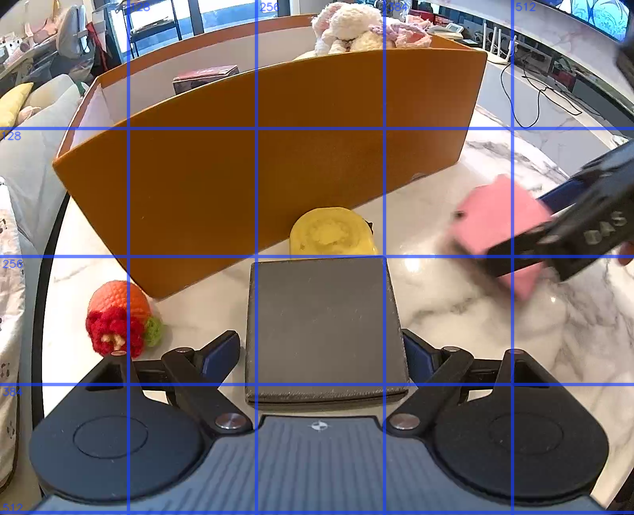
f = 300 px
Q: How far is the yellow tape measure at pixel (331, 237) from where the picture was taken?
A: ~17.1 cm
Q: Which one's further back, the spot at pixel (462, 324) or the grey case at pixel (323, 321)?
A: the spot at pixel (462, 324)
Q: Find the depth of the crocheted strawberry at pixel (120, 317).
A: ~12.2 cm
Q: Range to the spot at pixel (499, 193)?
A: ~17.8 cm
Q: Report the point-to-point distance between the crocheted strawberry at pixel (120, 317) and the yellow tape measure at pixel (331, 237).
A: ~12.4 cm
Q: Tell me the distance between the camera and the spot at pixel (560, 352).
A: ~13.9 cm
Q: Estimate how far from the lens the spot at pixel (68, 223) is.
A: ~22.5 cm
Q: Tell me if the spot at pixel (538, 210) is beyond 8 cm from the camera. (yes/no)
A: yes
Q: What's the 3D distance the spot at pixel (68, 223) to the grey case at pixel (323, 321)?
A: ~28.9 cm
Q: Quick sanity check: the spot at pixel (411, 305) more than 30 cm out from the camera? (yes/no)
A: no
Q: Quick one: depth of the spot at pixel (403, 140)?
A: ~18.3 cm
